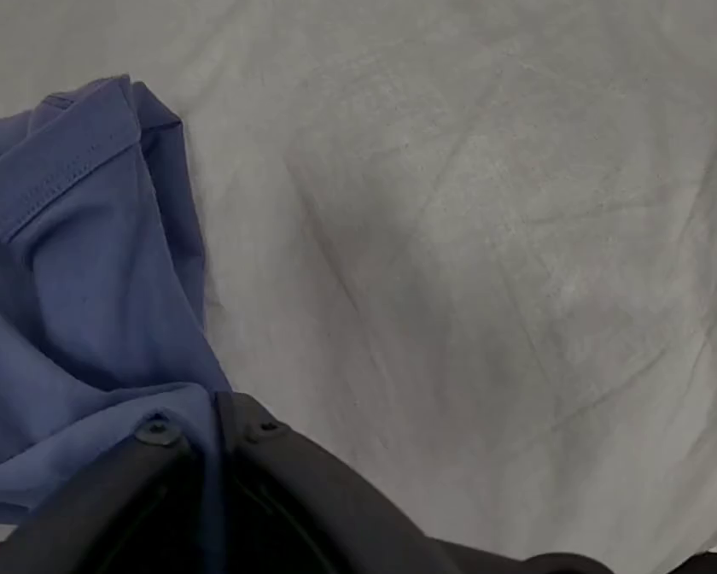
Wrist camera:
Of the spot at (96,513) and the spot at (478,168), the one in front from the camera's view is the spot at (96,513).
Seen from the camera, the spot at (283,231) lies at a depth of 16.7 cm.
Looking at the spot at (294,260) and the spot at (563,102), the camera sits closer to the spot at (294,260).
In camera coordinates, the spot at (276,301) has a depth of 15.8 cm.
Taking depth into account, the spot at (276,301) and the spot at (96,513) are 10.2 cm apart.
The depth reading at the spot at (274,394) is 14.9 cm.
